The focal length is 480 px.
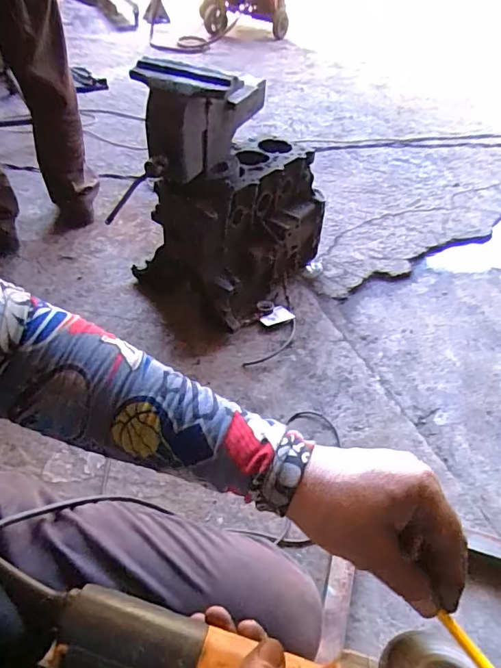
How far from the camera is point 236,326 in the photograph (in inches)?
46.75

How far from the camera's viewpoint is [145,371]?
324 millimetres

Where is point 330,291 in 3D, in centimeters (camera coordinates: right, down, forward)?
(23.1, -12.3, 138.2)

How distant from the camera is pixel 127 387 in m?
0.31

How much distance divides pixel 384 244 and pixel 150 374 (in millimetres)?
1391

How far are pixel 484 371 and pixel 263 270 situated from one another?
61.6 cm

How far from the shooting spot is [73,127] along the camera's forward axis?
141.0 centimetres

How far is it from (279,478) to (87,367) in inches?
5.65

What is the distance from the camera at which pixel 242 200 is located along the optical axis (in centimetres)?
116.5

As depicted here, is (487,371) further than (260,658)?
Yes

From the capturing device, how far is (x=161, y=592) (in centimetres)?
36.2

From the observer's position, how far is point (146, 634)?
11.86 inches

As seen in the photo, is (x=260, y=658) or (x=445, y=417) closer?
(x=260, y=658)

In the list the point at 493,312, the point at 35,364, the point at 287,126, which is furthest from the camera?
the point at 287,126

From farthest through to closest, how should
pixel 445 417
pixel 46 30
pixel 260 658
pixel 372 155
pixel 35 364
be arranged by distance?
1. pixel 372 155
2. pixel 46 30
3. pixel 445 417
4. pixel 35 364
5. pixel 260 658

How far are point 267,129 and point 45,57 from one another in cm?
127.5

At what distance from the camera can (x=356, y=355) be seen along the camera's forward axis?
1198 mm

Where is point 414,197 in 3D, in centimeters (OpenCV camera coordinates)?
(62.9, -52.4, 184.2)

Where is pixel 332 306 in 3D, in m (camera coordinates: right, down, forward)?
(0.226, -0.075, 1.326)

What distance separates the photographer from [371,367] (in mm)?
1177

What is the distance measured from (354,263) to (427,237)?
1.166 ft

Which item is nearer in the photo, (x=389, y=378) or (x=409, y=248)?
(x=389, y=378)

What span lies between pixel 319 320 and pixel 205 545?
3.056 ft
